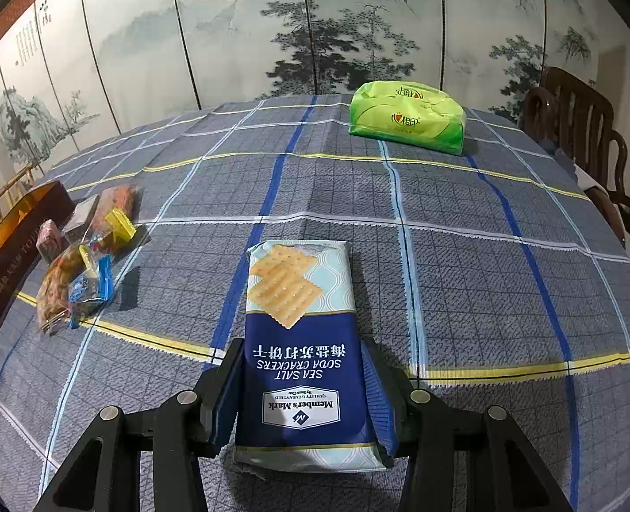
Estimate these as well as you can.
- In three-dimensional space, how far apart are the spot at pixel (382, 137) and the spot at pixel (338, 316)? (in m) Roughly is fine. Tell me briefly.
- Best guess: 0.25 meters.
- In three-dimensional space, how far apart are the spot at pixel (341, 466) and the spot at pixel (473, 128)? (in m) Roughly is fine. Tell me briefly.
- Best guess: 0.46 meters.
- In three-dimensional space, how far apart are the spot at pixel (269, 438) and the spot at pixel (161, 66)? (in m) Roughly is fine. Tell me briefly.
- Best guess: 1.29 meters.
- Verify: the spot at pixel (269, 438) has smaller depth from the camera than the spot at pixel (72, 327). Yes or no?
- yes
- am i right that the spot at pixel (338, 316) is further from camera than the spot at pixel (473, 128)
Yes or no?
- no
